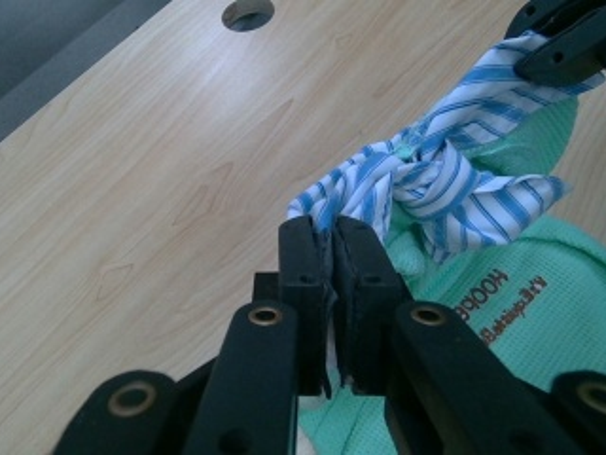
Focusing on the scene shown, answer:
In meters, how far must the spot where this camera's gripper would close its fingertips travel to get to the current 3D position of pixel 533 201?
0.073

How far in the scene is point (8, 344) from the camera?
0.250 m

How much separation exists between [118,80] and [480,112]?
1.048 ft

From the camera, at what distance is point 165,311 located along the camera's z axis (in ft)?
0.818

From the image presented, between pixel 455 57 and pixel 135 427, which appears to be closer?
pixel 135 427

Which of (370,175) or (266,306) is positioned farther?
(370,175)

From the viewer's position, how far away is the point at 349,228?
94 millimetres

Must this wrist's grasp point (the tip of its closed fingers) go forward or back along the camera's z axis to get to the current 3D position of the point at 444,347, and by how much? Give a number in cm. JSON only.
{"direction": "back", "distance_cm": 5.1}

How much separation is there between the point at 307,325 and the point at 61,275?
0.826ft

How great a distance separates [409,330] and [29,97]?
56.72 inches

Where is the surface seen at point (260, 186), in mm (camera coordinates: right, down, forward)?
(-30, -28, 284)

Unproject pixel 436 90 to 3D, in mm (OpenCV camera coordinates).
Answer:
(97, -101, 306)

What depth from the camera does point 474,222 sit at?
12.5 centimetres

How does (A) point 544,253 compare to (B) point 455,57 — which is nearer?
(A) point 544,253

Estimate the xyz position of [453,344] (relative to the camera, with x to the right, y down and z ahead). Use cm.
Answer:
(2.3, 1.8, 6.4)

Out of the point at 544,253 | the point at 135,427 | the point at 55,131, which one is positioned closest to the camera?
the point at 135,427

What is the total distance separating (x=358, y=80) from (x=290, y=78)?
5.4 centimetres

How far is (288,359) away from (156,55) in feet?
1.204

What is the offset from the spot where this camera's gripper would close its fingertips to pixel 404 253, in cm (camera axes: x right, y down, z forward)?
(2.9, 0.1, 1.9)

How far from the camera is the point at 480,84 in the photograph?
13.0cm

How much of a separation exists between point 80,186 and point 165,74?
12.1 centimetres

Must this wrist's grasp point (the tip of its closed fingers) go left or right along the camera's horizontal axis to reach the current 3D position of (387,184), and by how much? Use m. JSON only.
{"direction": "right", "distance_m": 0.017}

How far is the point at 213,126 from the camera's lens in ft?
1.030

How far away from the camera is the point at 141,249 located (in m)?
0.271

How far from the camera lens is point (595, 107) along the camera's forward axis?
0.932 ft

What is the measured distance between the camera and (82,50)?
1.240 m

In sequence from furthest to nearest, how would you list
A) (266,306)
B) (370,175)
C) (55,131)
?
(55,131)
(370,175)
(266,306)
